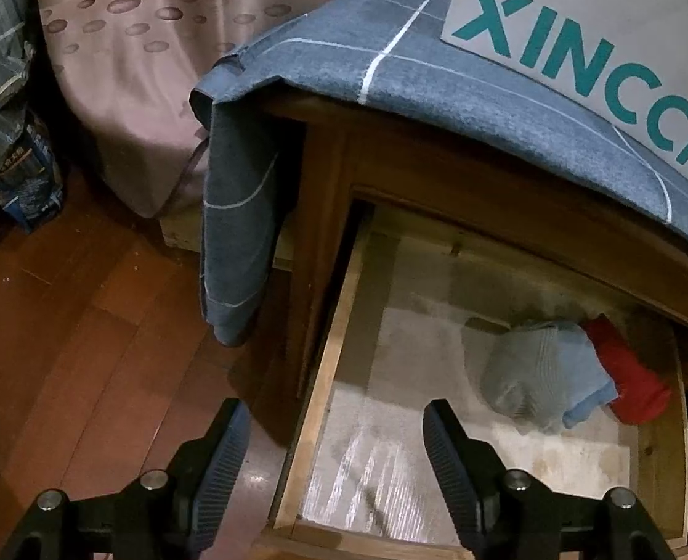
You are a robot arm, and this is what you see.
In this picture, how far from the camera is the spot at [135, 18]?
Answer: 37.8cm
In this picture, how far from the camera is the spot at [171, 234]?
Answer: 60.0cm
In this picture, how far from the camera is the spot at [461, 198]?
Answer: 19.4cm
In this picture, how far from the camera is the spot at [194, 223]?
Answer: 56.8cm
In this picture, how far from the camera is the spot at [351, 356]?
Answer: 29.9cm
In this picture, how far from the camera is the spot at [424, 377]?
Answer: 29.9cm
